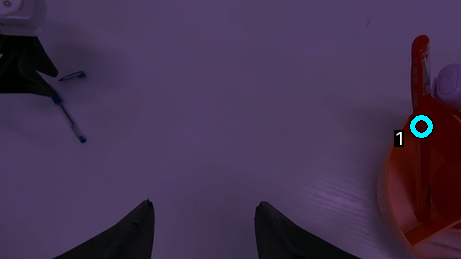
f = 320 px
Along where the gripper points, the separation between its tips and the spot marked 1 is 7.8cm.
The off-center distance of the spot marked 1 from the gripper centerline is 15.0cm right.
